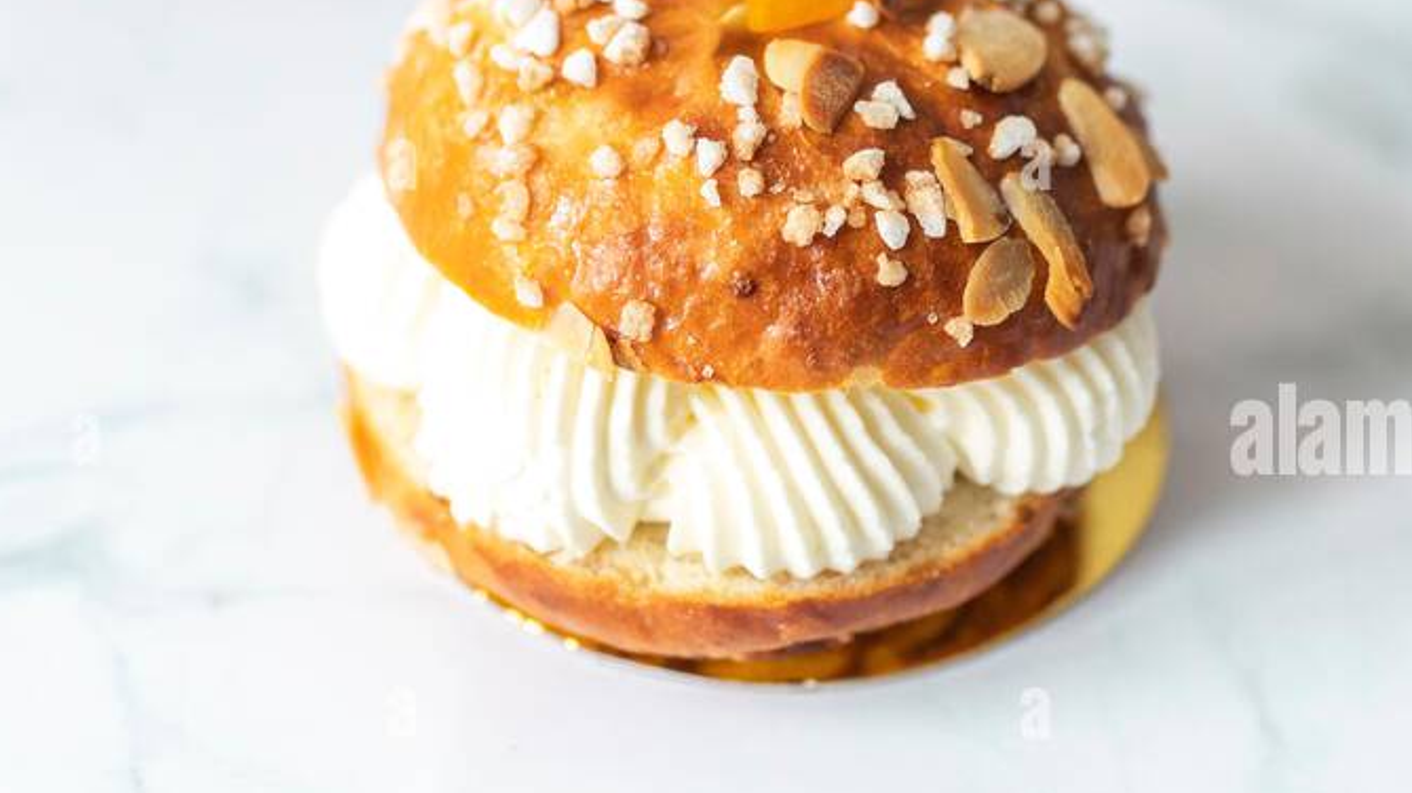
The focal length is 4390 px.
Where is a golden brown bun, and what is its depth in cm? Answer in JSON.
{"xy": [746, 241], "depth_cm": 49.2}
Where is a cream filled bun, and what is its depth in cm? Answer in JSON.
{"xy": [746, 268], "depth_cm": 49.1}
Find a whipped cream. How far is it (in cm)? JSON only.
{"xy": [708, 435], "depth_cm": 49.9}
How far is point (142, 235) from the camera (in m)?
0.581
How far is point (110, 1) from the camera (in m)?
0.635
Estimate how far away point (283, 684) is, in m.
0.506
